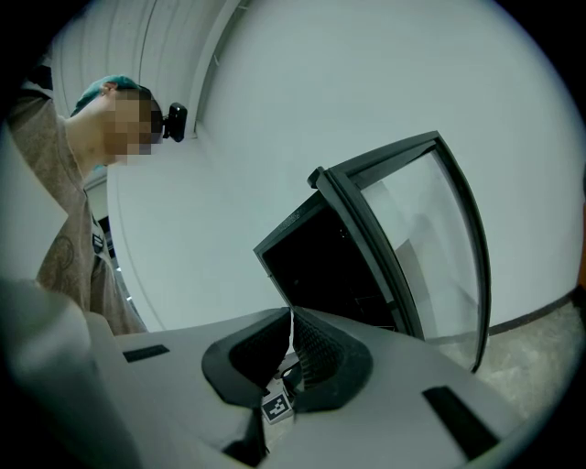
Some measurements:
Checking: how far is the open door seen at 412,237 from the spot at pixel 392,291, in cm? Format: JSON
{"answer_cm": 45.1}
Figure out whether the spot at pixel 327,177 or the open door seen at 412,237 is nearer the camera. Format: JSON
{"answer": "spot at pixel 327,177"}
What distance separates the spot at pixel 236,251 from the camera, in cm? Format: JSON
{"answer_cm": 100.4}
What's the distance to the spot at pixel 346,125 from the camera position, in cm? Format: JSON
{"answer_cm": 44.9}
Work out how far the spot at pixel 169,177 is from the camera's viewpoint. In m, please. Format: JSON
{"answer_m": 0.881}
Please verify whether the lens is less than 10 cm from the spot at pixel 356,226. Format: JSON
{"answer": false}
